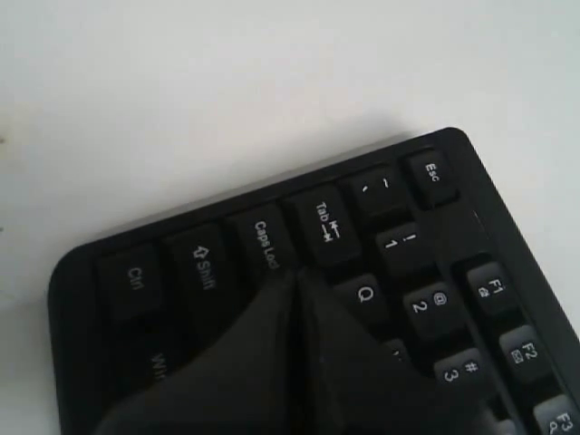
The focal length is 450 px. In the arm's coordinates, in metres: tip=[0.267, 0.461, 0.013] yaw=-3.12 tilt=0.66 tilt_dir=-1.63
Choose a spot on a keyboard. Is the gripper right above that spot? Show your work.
Keyboard: pixel (405, 226)
Spot straight below the gripper: (288, 326)
Gap right in the image ≈ 0.034 m
Gap up in the image ≈ 0.029 m
Image right, in the arm's axes = (cos(yaw), sin(yaw)) = (cos(-3.12), sin(-3.12)) = (-1.000, -0.022)
Image up, in the arm's axes = (-sin(yaw), cos(yaw)) = (0.022, -1.000)
Move = gap right × image right + gap up × image up = 0.034 × (-1.000, -0.022) + 0.029 × (0.022, -1.000) = (-0.033, -0.030) m
Target = tip + move = (0.267, 0.461) + (-0.033, -0.030) = (0.234, 0.431) m
Distance to move = √((-0.033)² + (-0.030)²) = 0.045 m
Lined up (within 0.02 m)? 0.045 ≥ 0.02, so no
